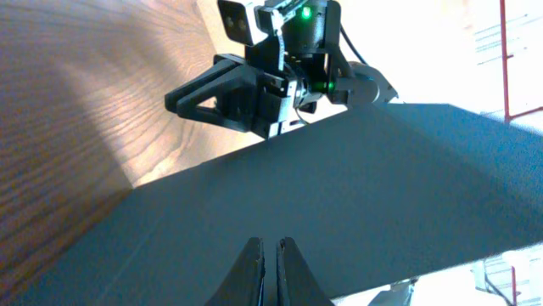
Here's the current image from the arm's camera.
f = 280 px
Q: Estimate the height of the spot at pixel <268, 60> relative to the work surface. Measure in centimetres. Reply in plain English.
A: The spot at pixel <268, 60> is 18.9 cm above the work surface.
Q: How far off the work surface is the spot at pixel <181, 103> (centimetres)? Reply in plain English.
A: The spot at pixel <181, 103> is 10.7 cm above the work surface.
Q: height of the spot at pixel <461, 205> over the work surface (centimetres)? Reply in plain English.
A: The spot at pixel <461, 205> is 25.6 cm above the work surface.
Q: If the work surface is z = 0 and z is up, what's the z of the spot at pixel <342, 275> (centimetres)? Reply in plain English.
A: Measured up from the work surface, the spot at pixel <342, 275> is at 20.2 cm.
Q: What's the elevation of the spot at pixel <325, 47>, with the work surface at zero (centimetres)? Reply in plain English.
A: Measured up from the work surface, the spot at pixel <325, 47> is at 25.4 cm.
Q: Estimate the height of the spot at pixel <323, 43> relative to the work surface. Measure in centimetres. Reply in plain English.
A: Measured up from the work surface, the spot at pixel <323, 43> is at 25.3 cm.
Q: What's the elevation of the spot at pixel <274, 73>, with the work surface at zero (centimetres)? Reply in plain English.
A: Measured up from the work surface, the spot at pixel <274, 73> is at 19.1 cm.
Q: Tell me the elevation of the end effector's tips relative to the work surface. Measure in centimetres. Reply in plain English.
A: The fingertips are 18.1 cm off the work surface.
